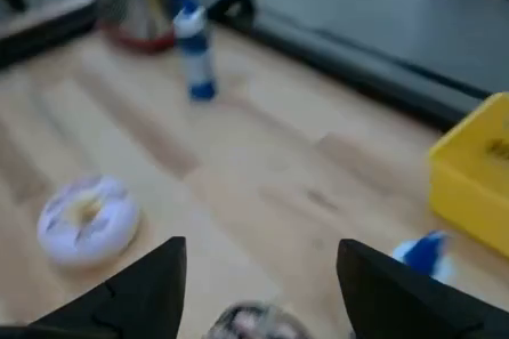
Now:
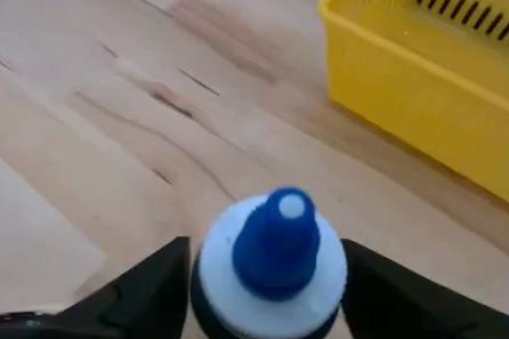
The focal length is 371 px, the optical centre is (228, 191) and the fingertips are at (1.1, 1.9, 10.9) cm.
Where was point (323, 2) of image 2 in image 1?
[433, 151]
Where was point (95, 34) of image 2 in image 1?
[271, 154]
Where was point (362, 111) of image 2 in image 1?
[455, 220]
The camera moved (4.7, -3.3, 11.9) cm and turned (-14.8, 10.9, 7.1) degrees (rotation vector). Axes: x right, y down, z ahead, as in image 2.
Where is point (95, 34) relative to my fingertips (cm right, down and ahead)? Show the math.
Match in image 1: (271, 154)
Lens distortion: small
With the camera's turn undone = (271, 154) rotated by (14.8, -10.9, -7.1) degrees = (189, 52)
Shift in x = 189 - 95 = 94 px
Pixels from centre = 189 - 228 = -39 px
Depth = (focal length * move right - pixels from centre * move ahead) / shift = (371 * 4.7 - (-39) * 11.9) / 94 = (1743.7 - (-464.1)) / 94 = 2207.8 / 94 = 23.5 cm
Right of the camera = (x - centre x) * depth / focal length = (95 - 228) * 23.5 / 371 = -8.4 cm
Down from the camera = (y - centre y) * depth / focal length = (34 - 191) * 23.5 / 371 = -9.9 cm
Offset = (right, down, depth) - fingertips = (-8.4, -9.9, 23.5) - (1.1, 1.9, 10.9) = (-9.5, -11.8, 12.6) cm
If I closed now, would that point be between the fingertips? no
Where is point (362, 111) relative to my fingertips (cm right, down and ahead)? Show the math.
Match in image 1: (455, 220)
Lens distortion: small
With the camera's turn undone = (455, 220) rotated by (14.8, -10.9, -7.1) degrees = (367, 103)
Shift in y = 103 - 111 = -8 px, too small to triangulate
Depth by eye ≈ 18.9 cm
Right of the camera = (x - centre x) * depth / focal length = (362 - 228) * 18.9 / 371 = 6.8 cm
Down from the camera = (y - centre y) * depth / focal length = (111 - 191) * 18.9 / 371 = -4.1 cm
Offset = (right, down, depth) - fingertips = (6.8, -4.1, 18.9) - (1.1, 1.9, 10.9) = (5.7, -6.0, 8.0) cm
If I closed now, would that point be between the fingertips? no
